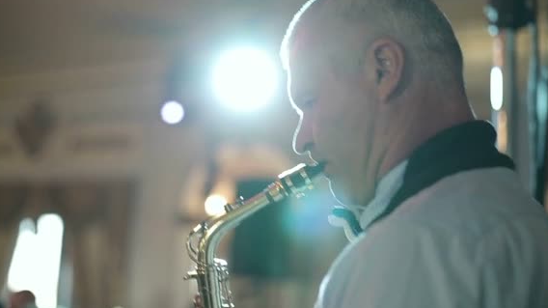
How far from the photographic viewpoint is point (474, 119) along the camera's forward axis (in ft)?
3.40

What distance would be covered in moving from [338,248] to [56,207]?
2644 millimetres

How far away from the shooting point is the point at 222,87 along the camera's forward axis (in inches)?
205

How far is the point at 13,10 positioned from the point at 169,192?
1.82 m

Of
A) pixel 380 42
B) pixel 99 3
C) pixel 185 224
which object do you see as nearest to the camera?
pixel 380 42

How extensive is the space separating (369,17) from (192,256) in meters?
0.96

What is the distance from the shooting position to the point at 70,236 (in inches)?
257

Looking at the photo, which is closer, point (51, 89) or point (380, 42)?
point (380, 42)

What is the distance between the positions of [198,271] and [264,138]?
4.06m

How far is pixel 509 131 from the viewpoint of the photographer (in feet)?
7.31

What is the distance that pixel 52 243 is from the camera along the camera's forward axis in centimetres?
675

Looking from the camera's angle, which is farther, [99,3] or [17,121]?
[17,121]

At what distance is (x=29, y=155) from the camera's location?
6.85 meters

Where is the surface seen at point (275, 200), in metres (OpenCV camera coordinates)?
(0.00, 0.09, 1.51)

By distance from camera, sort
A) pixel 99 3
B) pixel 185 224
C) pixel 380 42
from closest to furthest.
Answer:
1. pixel 380 42
2. pixel 99 3
3. pixel 185 224

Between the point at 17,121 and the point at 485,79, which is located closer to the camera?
the point at 485,79

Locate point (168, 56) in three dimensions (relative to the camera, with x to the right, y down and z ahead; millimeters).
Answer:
(-822, -758, 5977)

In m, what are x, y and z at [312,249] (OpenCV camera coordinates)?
(0.27, 0.67, 5.42)

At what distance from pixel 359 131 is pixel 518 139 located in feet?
4.45

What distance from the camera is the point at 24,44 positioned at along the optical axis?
5921mm

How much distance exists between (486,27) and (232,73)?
5.51ft

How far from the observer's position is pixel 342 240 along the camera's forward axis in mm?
5355

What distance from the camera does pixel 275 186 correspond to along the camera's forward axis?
4.90 ft
